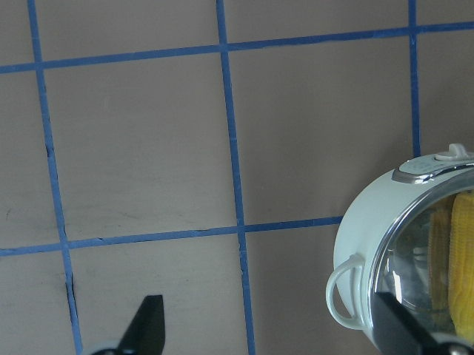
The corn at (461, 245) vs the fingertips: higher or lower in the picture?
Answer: higher
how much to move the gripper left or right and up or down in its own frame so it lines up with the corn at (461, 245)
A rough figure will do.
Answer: 24 cm right and 4 cm down
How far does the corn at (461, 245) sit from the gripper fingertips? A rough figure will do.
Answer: 32 cm
